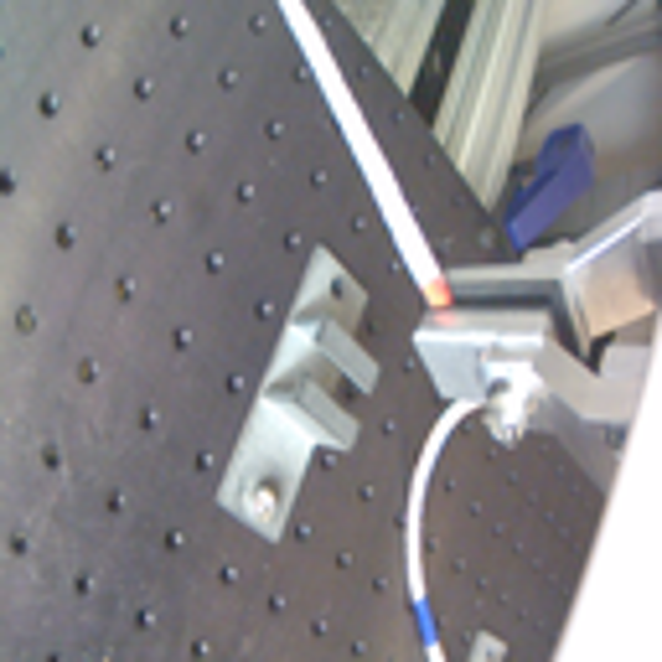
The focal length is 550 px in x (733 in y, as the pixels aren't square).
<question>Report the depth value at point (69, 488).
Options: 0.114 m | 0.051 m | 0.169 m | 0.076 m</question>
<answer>0.169 m</answer>
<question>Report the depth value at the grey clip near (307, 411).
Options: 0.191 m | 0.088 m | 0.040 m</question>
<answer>0.191 m</answer>
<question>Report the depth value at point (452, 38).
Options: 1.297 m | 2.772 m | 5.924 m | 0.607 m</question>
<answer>0.607 m</answer>
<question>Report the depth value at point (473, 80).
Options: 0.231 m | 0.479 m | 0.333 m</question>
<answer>0.333 m</answer>
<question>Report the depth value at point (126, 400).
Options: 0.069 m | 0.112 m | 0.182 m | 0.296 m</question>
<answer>0.182 m</answer>
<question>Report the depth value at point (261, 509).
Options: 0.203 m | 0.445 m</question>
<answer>0.203 m</answer>
